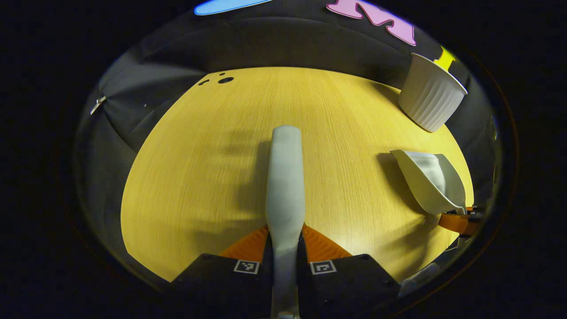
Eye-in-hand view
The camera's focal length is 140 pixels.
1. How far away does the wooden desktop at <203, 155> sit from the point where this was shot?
approximately 8.2 inches
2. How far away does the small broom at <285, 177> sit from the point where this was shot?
approximately 5.2 inches
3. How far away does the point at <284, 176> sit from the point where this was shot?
approximately 5.3 inches
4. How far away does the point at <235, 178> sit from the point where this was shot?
approximately 7.4 inches
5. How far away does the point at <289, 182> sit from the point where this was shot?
approximately 5.1 inches
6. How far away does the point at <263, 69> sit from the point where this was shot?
approximately 16.3 inches
